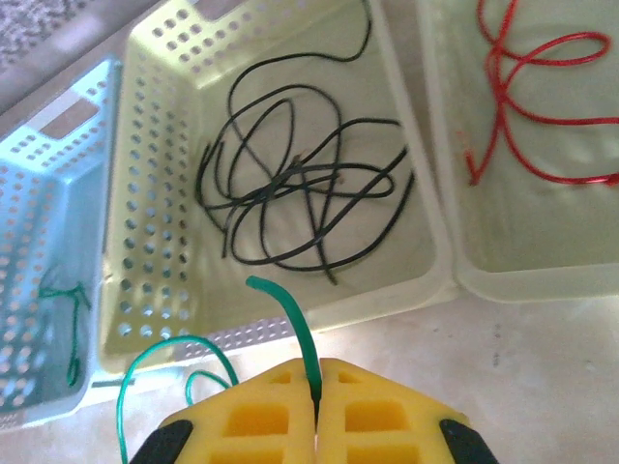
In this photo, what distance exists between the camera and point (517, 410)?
7.30 inches

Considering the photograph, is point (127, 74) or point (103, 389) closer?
point (103, 389)

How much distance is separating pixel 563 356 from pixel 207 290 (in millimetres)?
238

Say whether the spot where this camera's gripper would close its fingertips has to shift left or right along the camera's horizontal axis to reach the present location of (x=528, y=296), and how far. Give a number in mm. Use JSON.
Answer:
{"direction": "right", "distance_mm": 72}

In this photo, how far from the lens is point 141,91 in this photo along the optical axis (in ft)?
1.039

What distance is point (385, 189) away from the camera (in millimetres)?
252

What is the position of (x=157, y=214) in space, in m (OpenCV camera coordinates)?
(-0.117, -0.017, 0.292)

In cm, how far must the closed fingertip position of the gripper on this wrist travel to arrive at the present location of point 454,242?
7.9

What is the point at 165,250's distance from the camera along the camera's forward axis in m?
0.291

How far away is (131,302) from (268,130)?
0.567ft

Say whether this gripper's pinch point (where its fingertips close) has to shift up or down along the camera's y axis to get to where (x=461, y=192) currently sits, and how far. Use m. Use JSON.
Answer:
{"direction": "up", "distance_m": 0.054}

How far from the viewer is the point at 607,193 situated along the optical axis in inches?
7.52

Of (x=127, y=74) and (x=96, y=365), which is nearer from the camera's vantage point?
(x=96, y=365)

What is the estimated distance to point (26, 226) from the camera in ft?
1.344

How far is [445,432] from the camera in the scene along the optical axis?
0.198 ft

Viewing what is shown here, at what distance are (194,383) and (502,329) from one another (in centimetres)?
21.7

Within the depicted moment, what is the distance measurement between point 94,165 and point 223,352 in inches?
14.60

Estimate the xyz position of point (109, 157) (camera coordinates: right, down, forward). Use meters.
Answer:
(-0.150, -0.059, 0.283)

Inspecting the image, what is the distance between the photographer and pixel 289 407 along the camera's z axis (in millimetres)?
69

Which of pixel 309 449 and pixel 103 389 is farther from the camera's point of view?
pixel 103 389

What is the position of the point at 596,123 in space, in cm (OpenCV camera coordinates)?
(15.2, -6.0, 19.9)

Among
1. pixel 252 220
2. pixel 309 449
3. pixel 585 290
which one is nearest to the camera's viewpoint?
pixel 309 449

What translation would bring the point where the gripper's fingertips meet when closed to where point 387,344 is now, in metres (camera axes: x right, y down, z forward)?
(0.045, 0.029, 0.132)

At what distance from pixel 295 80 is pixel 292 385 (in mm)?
296

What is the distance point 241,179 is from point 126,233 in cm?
10.2

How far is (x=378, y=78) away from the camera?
281mm

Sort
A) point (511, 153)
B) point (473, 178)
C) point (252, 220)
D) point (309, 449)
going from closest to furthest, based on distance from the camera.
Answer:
point (309, 449), point (473, 178), point (511, 153), point (252, 220)
